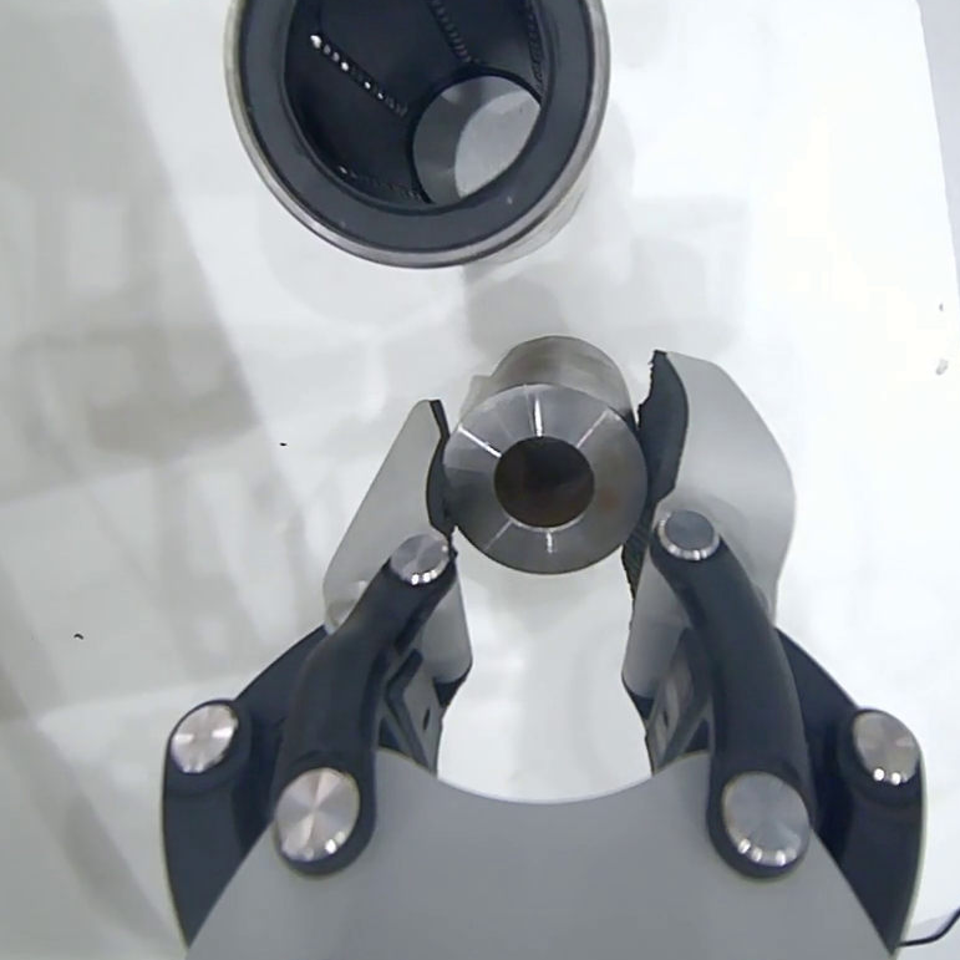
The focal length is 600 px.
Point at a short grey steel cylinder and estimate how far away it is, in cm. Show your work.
Location: (545, 478)
Edge pixels: (446, 480), (635, 436)
Apparent size = sqrt((635 - 446)^2 + (480 - 436)^2) = 194 px
Physical size: about 3.4 cm
Distance from the camera = focal length * physical size / apparent size = 600 * 3.4 / 194 = 10.5 cm
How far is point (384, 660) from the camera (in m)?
0.077
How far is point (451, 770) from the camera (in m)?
0.191
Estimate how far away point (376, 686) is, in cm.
7.4
